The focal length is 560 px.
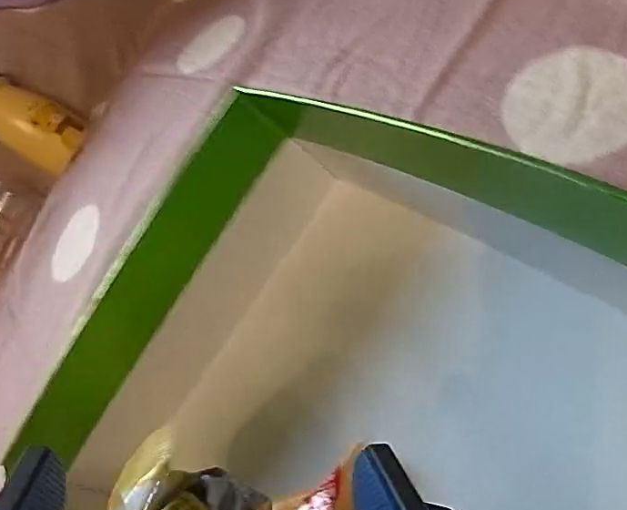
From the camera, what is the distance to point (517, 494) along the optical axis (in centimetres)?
15.4

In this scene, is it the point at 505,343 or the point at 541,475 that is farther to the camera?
the point at 505,343

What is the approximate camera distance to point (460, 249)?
0.210 metres

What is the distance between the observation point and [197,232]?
23.4cm

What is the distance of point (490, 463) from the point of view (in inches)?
6.49

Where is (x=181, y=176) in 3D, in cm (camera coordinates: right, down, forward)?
(-5.3, -3.2, 22.2)

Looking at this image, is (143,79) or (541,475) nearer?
(541,475)

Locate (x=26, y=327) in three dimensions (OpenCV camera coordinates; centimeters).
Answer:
(-23.3, 5.7, 41.2)

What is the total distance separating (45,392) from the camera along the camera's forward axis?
21.6cm

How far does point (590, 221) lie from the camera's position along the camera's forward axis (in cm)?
12.5

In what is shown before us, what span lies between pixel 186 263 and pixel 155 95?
0.274 m

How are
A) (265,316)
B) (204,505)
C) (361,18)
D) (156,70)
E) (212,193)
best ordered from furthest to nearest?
1. (156,70)
2. (361,18)
3. (265,316)
4. (212,193)
5. (204,505)

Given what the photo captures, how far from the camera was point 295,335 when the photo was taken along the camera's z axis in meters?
0.241

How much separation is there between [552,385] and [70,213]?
0.416 meters

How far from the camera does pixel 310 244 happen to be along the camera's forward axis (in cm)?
26.0

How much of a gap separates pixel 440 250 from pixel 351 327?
4.7cm

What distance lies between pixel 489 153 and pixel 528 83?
0.128m

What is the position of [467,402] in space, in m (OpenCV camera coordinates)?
(0.053, 0.048, 0.180)

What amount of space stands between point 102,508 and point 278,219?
0.160 metres

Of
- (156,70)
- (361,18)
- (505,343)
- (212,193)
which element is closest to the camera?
(505,343)

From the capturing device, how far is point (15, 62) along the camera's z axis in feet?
1.672

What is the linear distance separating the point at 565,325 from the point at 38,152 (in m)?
0.515

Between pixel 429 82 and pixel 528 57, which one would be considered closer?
pixel 528 57
